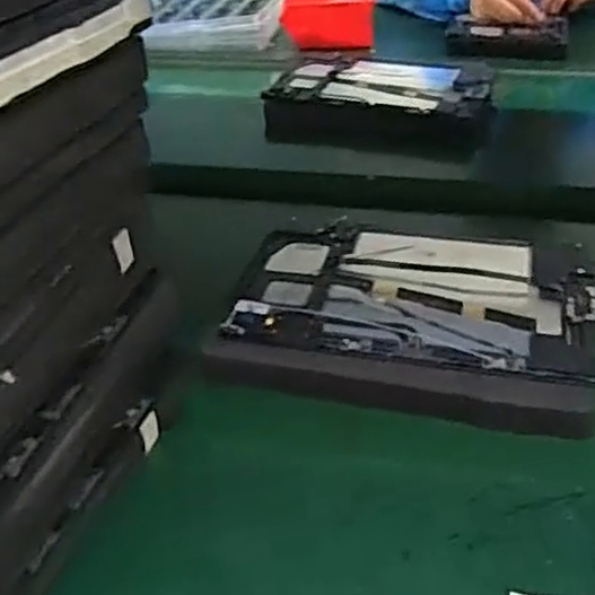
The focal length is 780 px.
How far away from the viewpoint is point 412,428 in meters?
0.456

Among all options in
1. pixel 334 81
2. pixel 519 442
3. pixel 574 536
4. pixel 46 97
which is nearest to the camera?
pixel 46 97

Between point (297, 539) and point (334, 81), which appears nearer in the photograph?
point (297, 539)

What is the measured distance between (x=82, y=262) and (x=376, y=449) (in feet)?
0.628

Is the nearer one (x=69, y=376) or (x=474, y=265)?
(x=69, y=376)

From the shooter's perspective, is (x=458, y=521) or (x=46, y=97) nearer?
(x=46, y=97)

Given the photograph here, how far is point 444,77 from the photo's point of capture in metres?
0.849

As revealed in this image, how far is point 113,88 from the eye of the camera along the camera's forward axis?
0.346 m

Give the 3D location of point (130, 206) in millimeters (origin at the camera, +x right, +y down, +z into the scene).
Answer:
(-88, -50, 416)

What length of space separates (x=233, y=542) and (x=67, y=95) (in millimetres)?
232

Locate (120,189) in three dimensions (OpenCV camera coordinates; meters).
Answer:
(-0.088, -0.055, 0.390)

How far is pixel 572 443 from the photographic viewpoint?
1.448ft

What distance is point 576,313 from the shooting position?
0.506 meters

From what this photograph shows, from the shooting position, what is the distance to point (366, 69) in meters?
0.878

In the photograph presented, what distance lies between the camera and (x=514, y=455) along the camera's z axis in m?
0.437

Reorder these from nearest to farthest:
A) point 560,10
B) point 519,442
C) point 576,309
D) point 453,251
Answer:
point 519,442
point 576,309
point 453,251
point 560,10

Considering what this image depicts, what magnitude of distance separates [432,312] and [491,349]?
0.050 metres

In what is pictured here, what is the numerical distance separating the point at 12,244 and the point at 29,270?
2.0 centimetres

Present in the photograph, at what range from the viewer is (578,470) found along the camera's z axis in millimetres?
428

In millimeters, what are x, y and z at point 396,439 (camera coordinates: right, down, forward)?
(57, 78, 450)

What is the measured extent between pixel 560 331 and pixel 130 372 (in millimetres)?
266

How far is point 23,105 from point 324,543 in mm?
253

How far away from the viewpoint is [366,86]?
853mm
